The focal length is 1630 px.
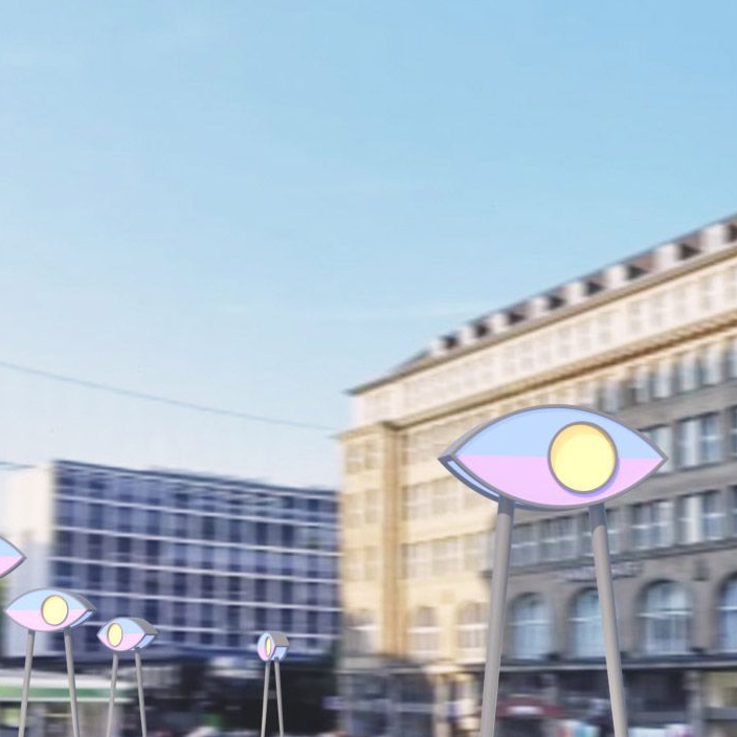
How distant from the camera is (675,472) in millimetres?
73576

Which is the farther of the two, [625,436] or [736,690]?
[736,690]

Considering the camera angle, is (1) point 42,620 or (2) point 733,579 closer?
(1) point 42,620

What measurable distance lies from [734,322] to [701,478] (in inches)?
276

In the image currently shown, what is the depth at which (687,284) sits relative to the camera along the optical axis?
247 ft

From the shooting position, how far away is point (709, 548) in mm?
69855

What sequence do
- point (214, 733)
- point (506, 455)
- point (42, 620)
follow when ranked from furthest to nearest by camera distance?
point (214, 733), point (42, 620), point (506, 455)

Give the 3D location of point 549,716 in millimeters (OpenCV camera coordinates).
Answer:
(5557, 10706, 49938)

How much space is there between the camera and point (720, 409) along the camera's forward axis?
2790 inches

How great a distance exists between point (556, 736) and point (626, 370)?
29913mm

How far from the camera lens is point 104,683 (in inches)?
2731

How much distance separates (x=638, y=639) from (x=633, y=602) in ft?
5.57

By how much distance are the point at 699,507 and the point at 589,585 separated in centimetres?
894

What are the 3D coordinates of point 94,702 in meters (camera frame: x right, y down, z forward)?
(-11.47, 14.01, 68.03)

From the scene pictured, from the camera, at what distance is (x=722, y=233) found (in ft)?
252

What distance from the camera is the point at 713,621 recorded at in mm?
69072

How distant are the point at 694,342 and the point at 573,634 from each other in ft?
52.8

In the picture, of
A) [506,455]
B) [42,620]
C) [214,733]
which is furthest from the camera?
[214,733]

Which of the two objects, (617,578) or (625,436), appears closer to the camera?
(625,436)

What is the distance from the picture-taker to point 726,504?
69.6 metres

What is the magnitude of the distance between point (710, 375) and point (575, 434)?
5892 cm

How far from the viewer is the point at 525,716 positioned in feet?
164

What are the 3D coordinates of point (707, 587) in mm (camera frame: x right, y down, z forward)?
(14503, 9390, 69677)
